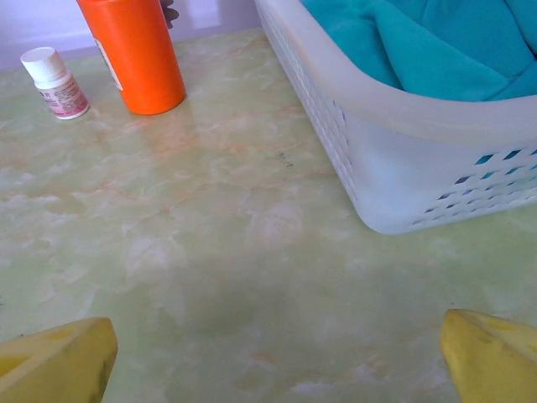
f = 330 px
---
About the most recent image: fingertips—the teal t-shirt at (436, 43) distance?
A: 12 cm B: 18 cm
B: 18 cm
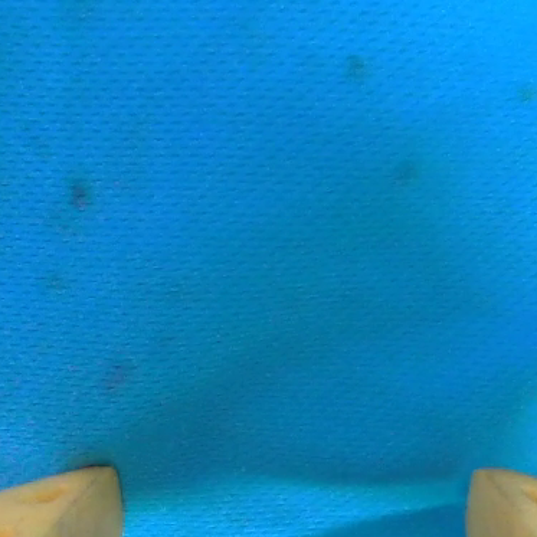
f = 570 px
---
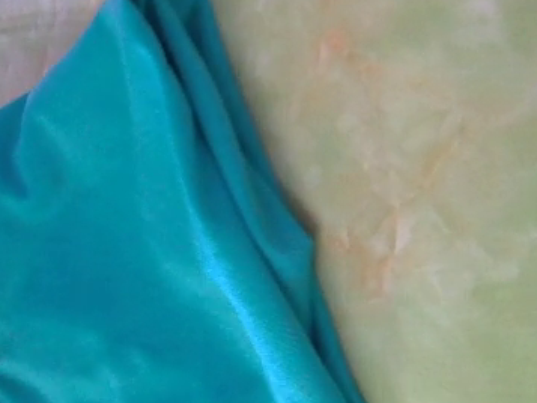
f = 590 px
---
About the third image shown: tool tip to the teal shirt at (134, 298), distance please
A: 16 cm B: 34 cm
A: 16 cm
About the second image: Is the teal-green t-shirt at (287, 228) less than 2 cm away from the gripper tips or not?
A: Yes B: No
B: No
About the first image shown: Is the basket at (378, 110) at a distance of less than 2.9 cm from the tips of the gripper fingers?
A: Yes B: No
B: No
